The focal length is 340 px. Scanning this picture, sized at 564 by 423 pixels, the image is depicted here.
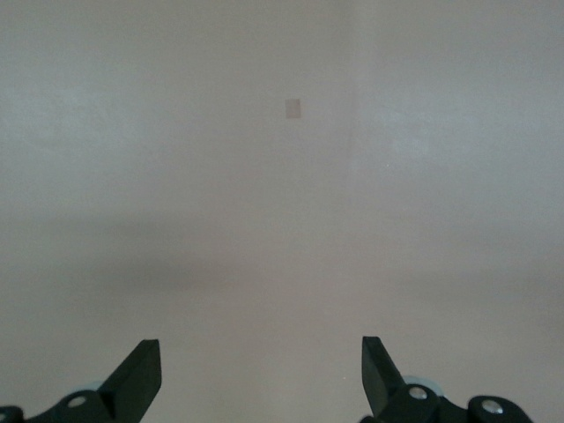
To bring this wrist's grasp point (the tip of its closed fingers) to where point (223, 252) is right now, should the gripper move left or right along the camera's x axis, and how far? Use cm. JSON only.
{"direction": "left", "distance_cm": 9.1}

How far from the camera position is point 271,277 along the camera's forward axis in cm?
57.3

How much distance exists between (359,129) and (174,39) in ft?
1.031

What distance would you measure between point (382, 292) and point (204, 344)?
0.319 m

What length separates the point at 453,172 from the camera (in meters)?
0.554

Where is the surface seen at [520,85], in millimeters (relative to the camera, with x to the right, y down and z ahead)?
(373, -206, 536)

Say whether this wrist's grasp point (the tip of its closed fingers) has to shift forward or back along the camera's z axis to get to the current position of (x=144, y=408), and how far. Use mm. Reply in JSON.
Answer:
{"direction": "back", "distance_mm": 34}

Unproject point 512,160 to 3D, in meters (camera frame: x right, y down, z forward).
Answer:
(0.373, -0.089, 0.554)

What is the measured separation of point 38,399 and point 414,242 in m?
0.706

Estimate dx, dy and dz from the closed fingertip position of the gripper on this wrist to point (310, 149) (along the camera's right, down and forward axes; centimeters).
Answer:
(5.1, -16.7, 37.8)

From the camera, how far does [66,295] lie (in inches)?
22.39

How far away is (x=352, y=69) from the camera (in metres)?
0.526

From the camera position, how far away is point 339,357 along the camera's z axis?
59.8 cm

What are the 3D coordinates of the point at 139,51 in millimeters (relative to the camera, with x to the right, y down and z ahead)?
(-220, -248, 514)

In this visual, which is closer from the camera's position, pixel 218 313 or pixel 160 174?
pixel 160 174

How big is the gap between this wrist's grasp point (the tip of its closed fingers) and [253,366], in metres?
0.480

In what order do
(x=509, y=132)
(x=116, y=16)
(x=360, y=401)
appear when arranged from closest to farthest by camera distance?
(x=116, y=16), (x=509, y=132), (x=360, y=401)

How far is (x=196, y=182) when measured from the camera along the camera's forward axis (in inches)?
21.50

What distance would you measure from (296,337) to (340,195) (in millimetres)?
257

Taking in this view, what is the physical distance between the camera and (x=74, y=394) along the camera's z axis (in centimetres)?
10.6

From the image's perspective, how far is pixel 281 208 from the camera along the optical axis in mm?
556

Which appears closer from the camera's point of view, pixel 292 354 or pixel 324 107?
pixel 324 107

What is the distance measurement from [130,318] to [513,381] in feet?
2.260

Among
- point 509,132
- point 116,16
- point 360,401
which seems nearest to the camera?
point 116,16

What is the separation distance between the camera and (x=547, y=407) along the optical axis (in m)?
0.623

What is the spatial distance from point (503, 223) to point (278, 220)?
37.9cm

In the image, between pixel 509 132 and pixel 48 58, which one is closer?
pixel 48 58
